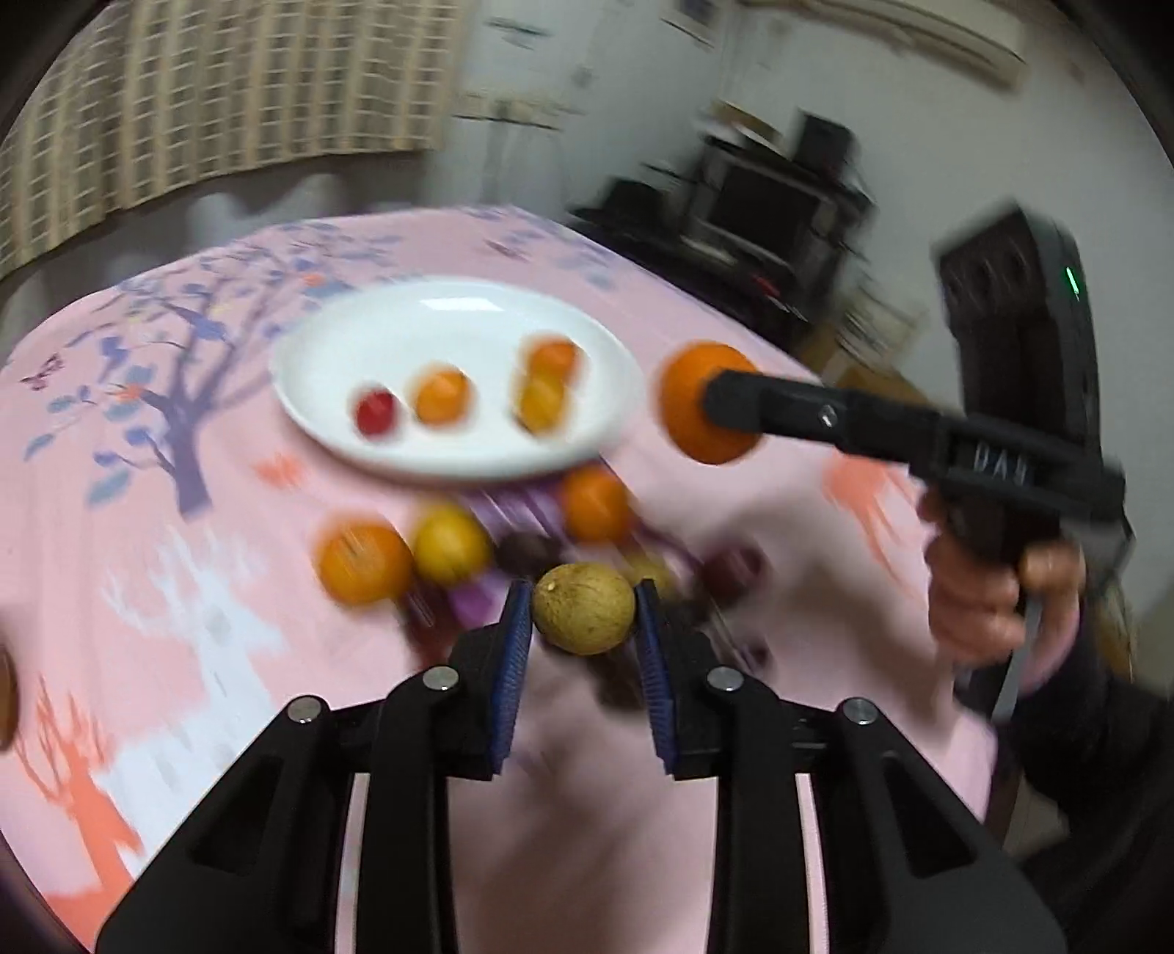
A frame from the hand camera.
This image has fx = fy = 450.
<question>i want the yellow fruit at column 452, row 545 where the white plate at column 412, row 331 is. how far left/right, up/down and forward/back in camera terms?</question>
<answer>left by 0.086 meters; up by 0.152 meters; forward by 0.158 meters</answer>
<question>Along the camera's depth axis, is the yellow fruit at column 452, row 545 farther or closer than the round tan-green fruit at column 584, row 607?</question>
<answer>farther</answer>
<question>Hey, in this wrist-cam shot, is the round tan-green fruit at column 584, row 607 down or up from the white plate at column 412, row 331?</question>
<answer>down</answer>
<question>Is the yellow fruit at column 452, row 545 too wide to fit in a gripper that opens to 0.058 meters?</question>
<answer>no</answer>
